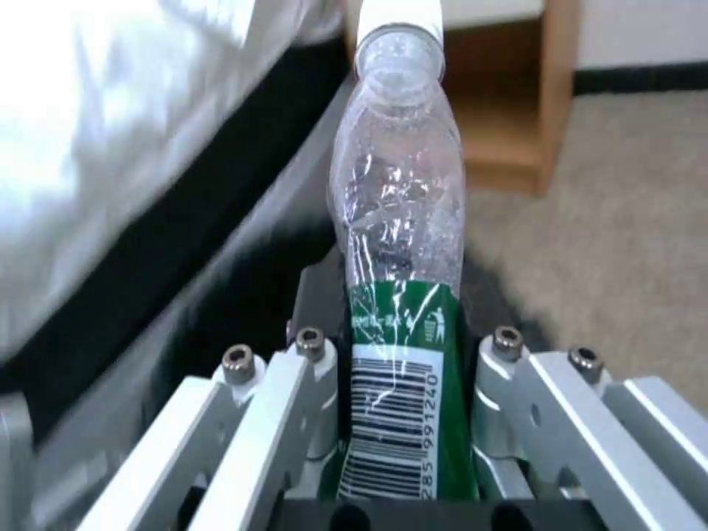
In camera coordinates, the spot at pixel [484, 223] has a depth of 73.2 cm.
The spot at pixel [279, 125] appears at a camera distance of 68.3 cm.
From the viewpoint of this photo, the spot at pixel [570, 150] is 77.5 cm away.
